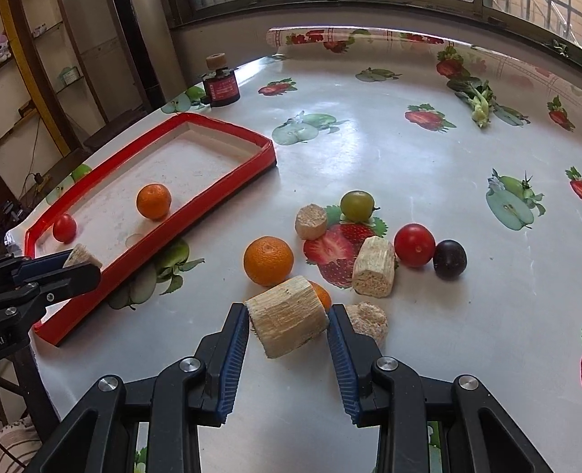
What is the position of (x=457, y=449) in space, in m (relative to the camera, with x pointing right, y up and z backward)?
(0.042, -0.054, -0.046)

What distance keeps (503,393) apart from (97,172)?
0.49 meters

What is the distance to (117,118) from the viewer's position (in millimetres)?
1405

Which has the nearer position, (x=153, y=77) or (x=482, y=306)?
(x=482, y=306)

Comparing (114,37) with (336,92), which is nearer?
(336,92)

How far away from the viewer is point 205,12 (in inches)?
58.41

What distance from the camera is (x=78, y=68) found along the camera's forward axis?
4.063 ft

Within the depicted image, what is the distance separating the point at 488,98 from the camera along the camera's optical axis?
0.34m

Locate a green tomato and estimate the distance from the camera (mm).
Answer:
[357, 206], 218 mm

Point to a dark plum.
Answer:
[450, 259]

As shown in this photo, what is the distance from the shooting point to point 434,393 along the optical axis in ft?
0.21

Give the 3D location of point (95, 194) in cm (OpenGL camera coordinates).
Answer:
(-27.4, 6.0, -32.1)

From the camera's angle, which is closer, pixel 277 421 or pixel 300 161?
pixel 277 421

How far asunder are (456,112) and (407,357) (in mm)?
376

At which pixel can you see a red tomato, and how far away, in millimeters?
(414, 245), 179 millimeters

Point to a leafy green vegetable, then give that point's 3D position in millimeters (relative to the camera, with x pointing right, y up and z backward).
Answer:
[479,101], at (297, 212, -329)

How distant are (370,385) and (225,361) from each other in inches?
1.76

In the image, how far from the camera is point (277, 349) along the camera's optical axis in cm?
11.1

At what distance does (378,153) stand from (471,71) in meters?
0.40

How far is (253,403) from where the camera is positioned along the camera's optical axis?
14.9cm

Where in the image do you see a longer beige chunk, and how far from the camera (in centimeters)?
(285, 322), 10.8 centimeters

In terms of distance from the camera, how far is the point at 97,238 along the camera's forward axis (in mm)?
258
